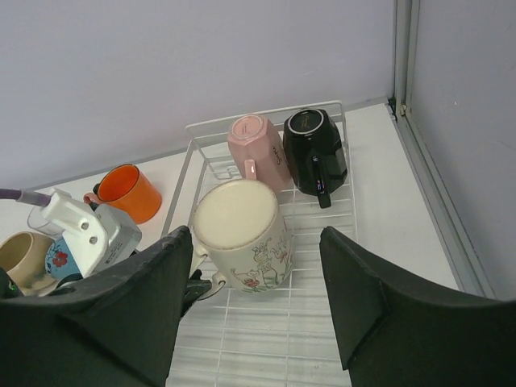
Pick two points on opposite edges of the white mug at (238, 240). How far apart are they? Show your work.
Physical size ≈ 13.9 cm
Endpoints: (233, 181), (244, 291)
Apparent size = √((244 − 233)² + (291 − 181)²) = 111 px
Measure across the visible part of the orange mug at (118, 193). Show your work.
Physical size ≈ 11.5 cm
Endpoints: (104, 177), (144, 222)
Apparent size = √((144 − 104)² + (222 − 177)²) = 60 px
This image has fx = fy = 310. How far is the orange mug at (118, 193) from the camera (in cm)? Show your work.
Distance = focal length × physical size ÷ apparent size = 310 × 11.5 ÷ 60 = 59.4 cm
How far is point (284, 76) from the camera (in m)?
0.59
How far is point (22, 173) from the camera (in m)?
0.81
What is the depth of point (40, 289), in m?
0.58
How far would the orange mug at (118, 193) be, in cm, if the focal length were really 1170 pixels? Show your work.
Distance = focal length × physical size ÷ apparent size = 1170 × 11.5 ÷ 60 = 224.2 cm
